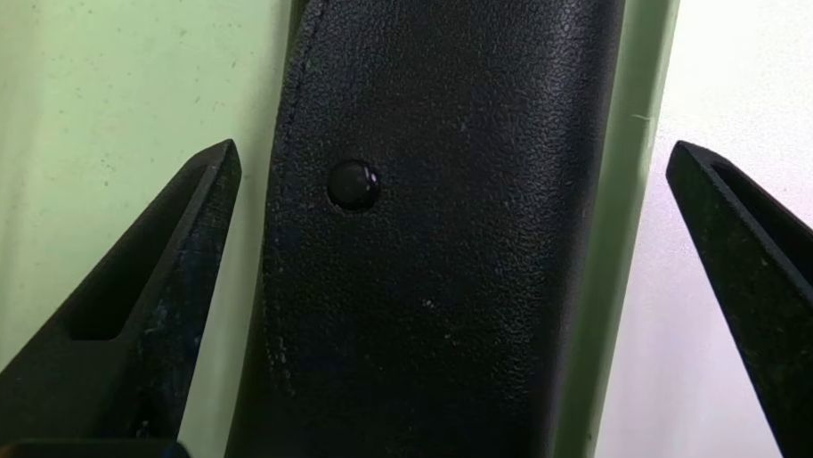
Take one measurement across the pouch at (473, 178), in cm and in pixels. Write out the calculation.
Physical size: about 6.3 cm
Opposite edges: (273, 151), (593, 195)
Apparent size = sqrt((593 - 273)^2 + (195 - 151)^2) = 323 px
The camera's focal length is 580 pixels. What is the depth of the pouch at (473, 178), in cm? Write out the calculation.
Distance from the camera = focal length * physical size / apparent size = 580 * 6.3 / 323 = 11.3 cm
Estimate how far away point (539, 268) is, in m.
0.106
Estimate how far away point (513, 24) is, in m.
0.104
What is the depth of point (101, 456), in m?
0.058
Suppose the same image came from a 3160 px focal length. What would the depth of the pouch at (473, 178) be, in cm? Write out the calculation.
Distance from the camera = focal length * physical size / apparent size = 3160 * 6.3 / 323 = 61.6 cm
